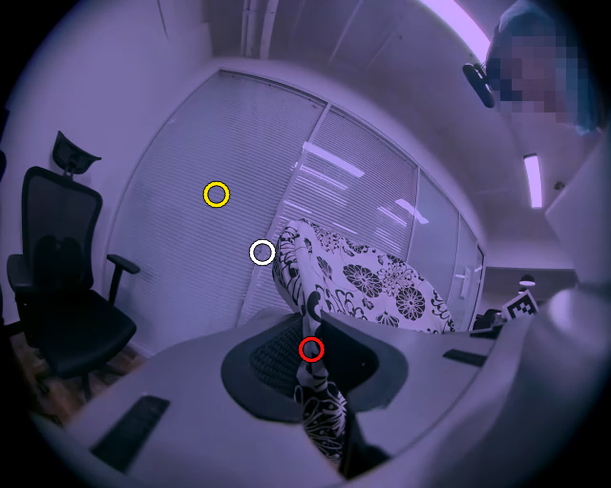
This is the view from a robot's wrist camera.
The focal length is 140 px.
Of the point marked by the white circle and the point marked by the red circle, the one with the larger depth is the point marked by the white circle.
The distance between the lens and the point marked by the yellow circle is 31 cm.
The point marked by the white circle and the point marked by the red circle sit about 29 cm from each other.
